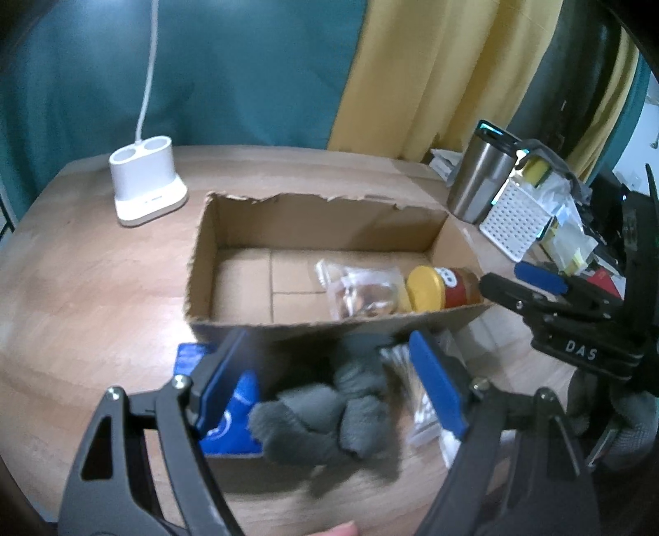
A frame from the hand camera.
When you look at this picture and think about how far things are from the camera, which would you say is nearer, pixel (x=299, y=381) or pixel (x=306, y=443)? Answer in a sentence.
Pixel (x=306, y=443) is closer to the camera.
If you measured straight from pixel (x=299, y=381) to pixel (x=350, y=251) with a ruler, what would you get, in centimeters? Tell me briefly.
About 16.0cm.
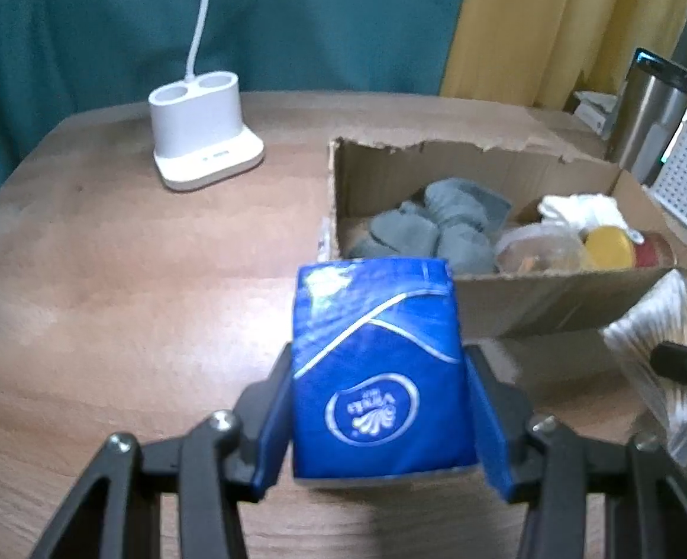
When you look at this picture and think about how far things are from the camera, which would you say is nearer, pixel (x=594, y=134) or pixel (x=154, y=224)? Answer in a sentence.
Pixel (x=154, y=224) is closer to the camera.
If you measured straight from pixel (x=450, y=286) to pixel (x=154, y=224) with a ruler, what would you get, in centimeters? Tell me briefly.
About 24.5cm.
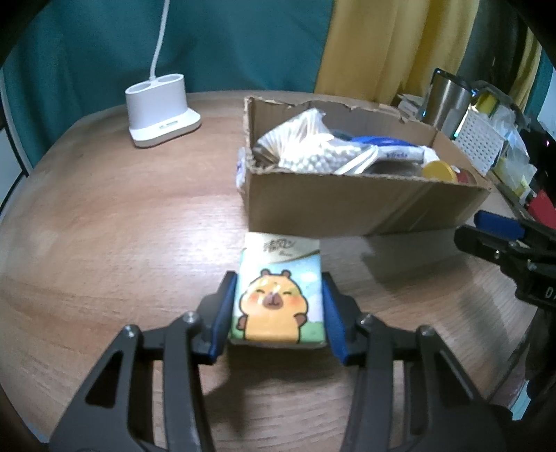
When you look at this picture and think about how far things are from the camera, which would you say is nearer, pixel (x=195, y=250) or pixel (x=438, y=143)? Answer in a sentence.
Pixel (x=195, y=250) is closer to the camera.
If you measured straight from pixel (x=341, y=149) to pixel (x=334, y=231) with a ruler, what would you get, in centimeters? Tell me briefly.
About 5.9cm.
